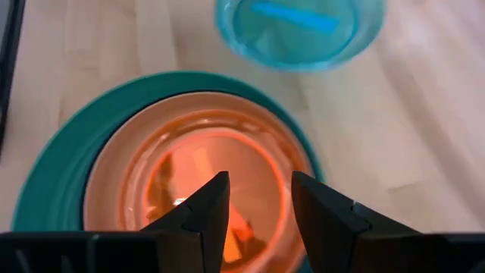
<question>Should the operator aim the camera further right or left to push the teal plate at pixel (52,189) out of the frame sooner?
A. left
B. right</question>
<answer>B</answer>
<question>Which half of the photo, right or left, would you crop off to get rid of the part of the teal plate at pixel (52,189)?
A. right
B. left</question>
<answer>B</answer>
